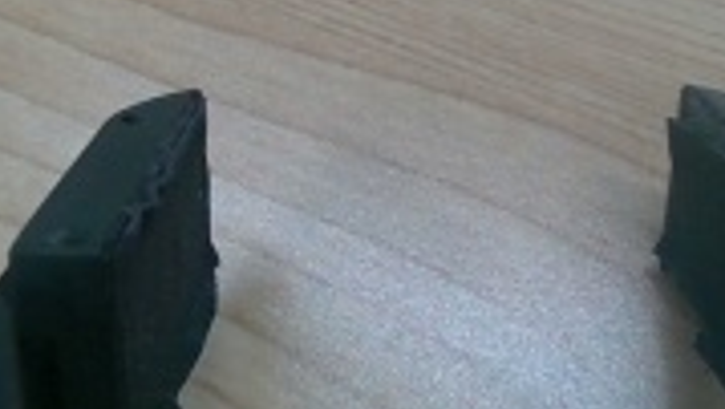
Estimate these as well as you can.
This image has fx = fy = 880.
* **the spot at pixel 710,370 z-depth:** 10 cm
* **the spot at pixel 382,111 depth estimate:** 12 cm
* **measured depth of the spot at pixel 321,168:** 12 cm
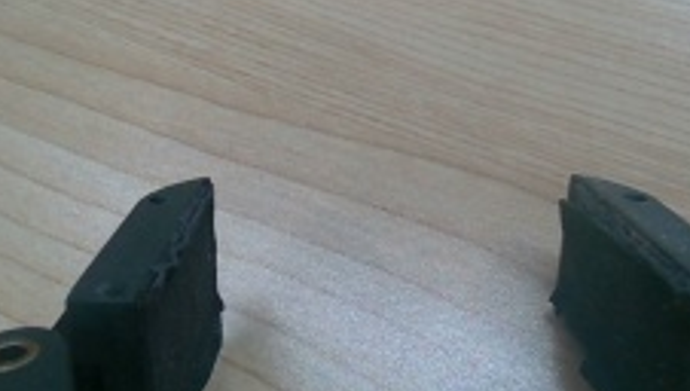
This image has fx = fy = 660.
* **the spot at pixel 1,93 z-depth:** 15 cm
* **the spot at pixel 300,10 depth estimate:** 15 cm
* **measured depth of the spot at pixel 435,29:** 14 cm
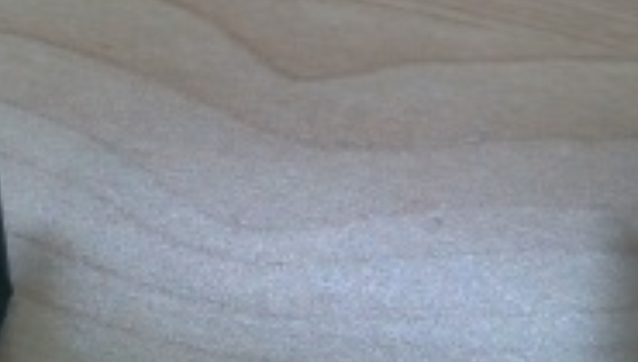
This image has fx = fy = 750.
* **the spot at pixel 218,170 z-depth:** 11 cm
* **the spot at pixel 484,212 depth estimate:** 11 cm
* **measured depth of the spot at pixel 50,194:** 10 cm
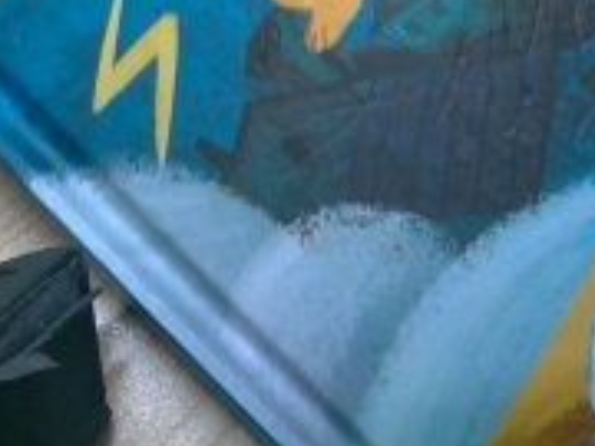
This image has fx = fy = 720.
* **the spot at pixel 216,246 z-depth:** 10 cm
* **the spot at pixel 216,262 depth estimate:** 10 cm
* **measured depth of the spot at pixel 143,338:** 9 cm
